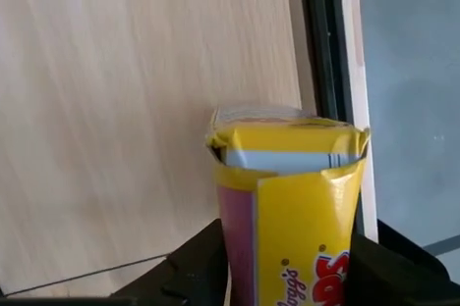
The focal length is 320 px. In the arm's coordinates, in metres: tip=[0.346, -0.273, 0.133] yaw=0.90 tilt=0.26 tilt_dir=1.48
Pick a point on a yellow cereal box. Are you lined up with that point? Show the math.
Yellow cereal box: at (290, 154)
Spot straight below the gripper: (277, 230)
Gap right in the picture ≈ -0.010 m, ignoring height (the point only appears right of the landing spot because of the viewpoint)
Gap up in the picture ≈ 0.032 m
Picture right, in the arm's axes = (cos(yaw), sin(yaw)) = (cos(0.90), sin(0.90)) = (0.622, 0.783)
Picture up, in the arm's axes = (-sin(yaw), cos(yaw)) = (-0.783, 0.622)
Move = gap right × picture right + gap up × picture up = -0.010 × (0.622, 0.783) + 0.032 × (-0.783, 0.622) = (-0.031, 0.012) m
Goal = tip + move = (0.346, -0.273) + (-0.031, 0.012) = (0.315, -0.261) m
Distance to move = √((-0.031)² + 0.012²) = 0.033 m
Lined up (within 0.02 m)? 0.033 ≥ 0.02, so no
